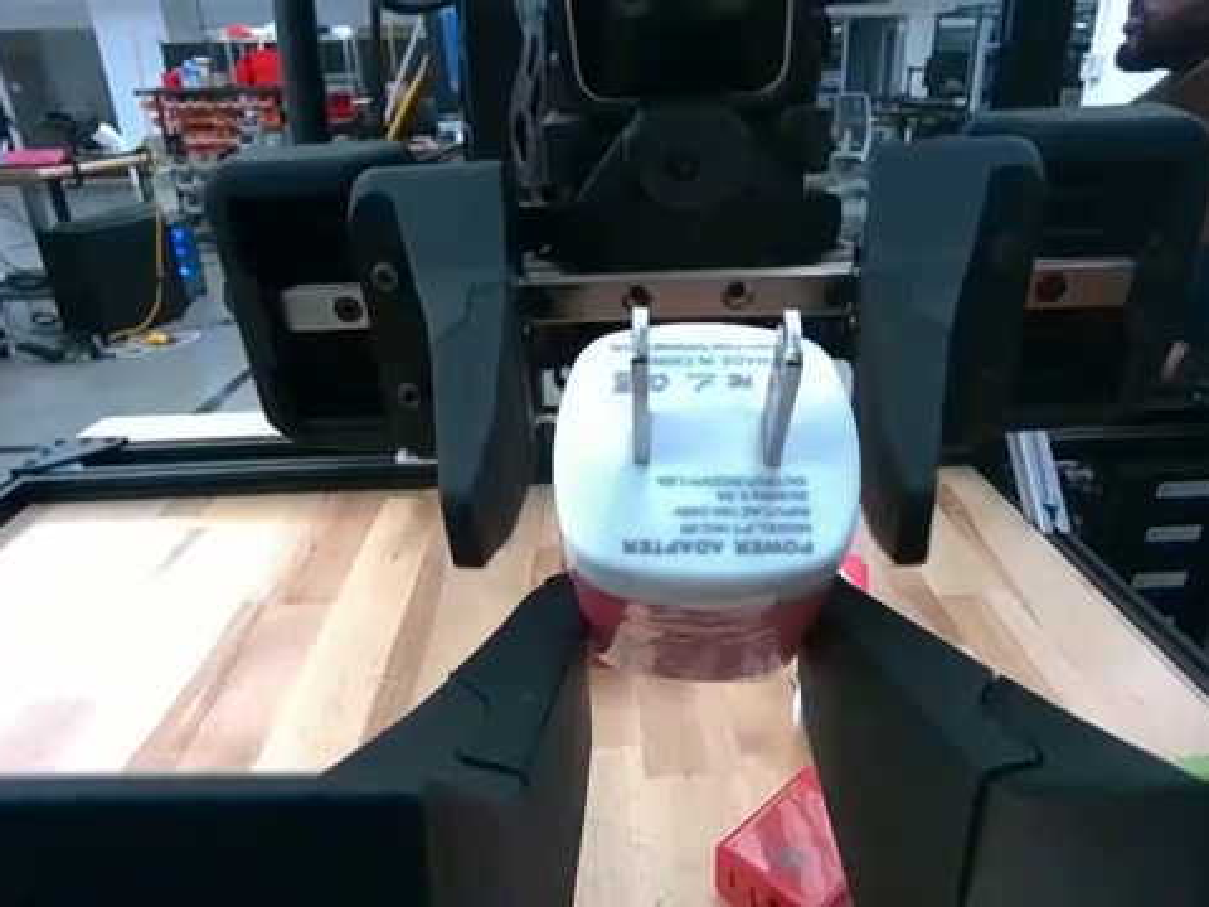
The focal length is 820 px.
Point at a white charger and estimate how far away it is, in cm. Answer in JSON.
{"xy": [706, 449], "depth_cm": 8.0}
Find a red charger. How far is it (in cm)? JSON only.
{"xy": [779, 867], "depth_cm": 28.1}
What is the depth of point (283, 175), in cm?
15.0
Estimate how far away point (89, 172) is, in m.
4.36
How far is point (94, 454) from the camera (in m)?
0.66
